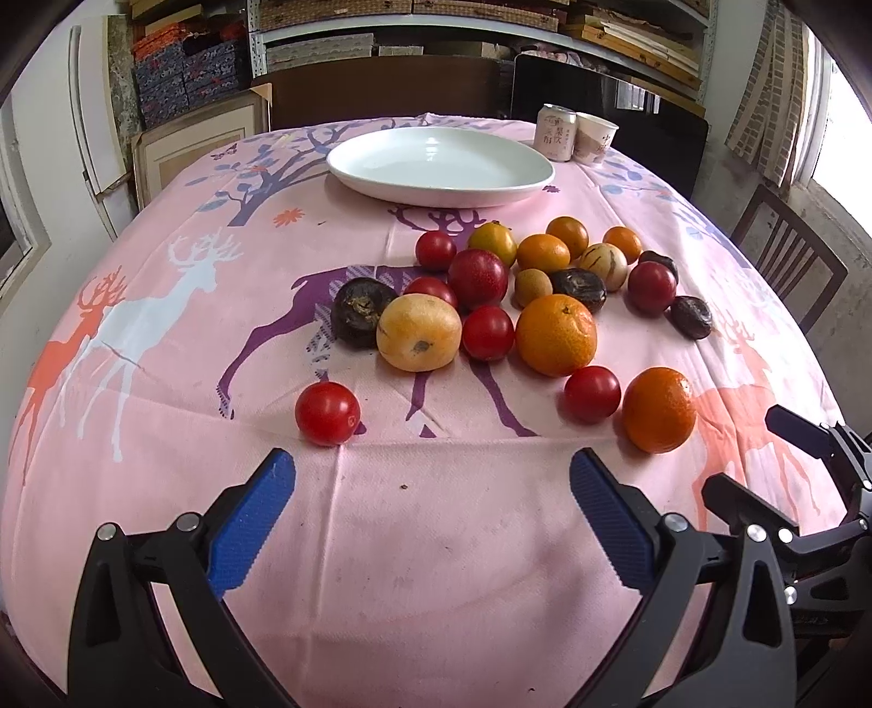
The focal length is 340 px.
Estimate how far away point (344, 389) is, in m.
0.150
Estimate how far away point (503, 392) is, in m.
0.177
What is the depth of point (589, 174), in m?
0.405
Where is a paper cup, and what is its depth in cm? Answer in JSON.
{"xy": [595, 138], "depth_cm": 39.3}
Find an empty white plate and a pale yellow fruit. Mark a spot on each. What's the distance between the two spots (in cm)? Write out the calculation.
Empty white plate: pixel (440, 165), depth: about 36.4 cm
Pale yellow fruit: pixel (418, 339), depth: about 16.1 cm
Offset in the image plane: about 23.0 cm
Depth offset = 36.4 - 16.1 = 20.3 cm
Distance = sqrt(offset in the image plane^2 + depth offset^2) = sqrt(23.0^2 + 20.3^2) = 30.7 cm
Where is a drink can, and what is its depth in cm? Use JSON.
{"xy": [556, 132], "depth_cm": 39.9}
